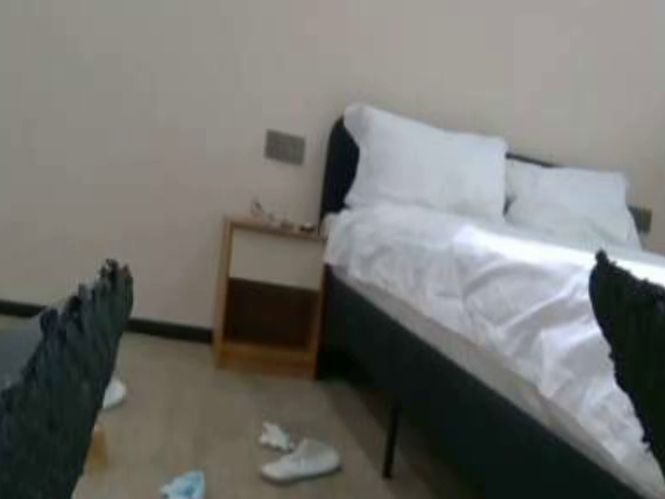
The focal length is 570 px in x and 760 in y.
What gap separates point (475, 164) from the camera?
247.9 cm

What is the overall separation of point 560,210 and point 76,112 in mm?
2119

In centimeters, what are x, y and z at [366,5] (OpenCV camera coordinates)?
(14.6, -79.8, 252.8)

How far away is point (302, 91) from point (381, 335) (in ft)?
3.52

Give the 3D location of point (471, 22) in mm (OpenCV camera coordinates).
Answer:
(631, -773, 2646)

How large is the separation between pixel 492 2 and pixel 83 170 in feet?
6.17

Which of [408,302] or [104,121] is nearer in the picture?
[408,302]

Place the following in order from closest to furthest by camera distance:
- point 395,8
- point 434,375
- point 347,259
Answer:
point 434,375, point 347,259, point 395,8

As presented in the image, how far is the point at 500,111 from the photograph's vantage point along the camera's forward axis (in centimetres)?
273.3

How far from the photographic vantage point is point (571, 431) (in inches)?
35.59

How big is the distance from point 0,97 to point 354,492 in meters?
1.80

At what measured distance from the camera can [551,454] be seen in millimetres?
982

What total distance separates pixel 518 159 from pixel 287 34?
1188 mm

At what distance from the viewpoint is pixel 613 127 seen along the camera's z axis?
2.88 m

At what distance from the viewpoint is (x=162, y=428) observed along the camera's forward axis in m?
1.60

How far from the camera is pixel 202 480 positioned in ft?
4.23

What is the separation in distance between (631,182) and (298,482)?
7.569ft

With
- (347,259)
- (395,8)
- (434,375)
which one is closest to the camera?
(434,375)

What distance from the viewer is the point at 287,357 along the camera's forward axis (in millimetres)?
2270

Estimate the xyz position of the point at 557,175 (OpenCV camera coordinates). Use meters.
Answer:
(1.060, -0.260, 2.721)

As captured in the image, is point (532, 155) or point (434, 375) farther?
point (532, 155)

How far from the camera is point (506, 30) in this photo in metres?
2.69

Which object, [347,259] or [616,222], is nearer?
[347,259]
